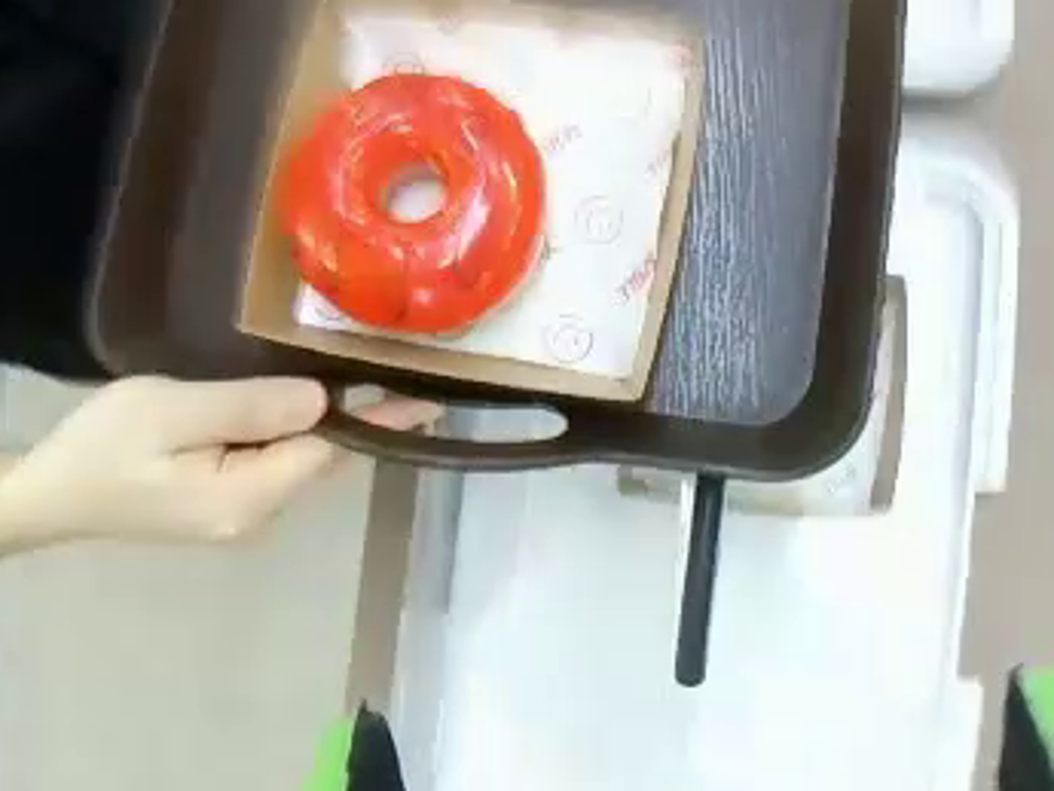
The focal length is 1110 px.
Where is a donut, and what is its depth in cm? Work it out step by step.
Location: (429, 276)
Endpoints: (412, 74), (412, 331)
Apparent span = 331 - 74 = 257 px
Real span ≈ 8.8 cm
Depth = focal length · real span / apparent span = 1110 · 8.8 / 257 = 38.0 cm
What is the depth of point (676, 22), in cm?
38.7
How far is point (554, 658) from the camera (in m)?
0.599
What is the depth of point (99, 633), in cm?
161.2
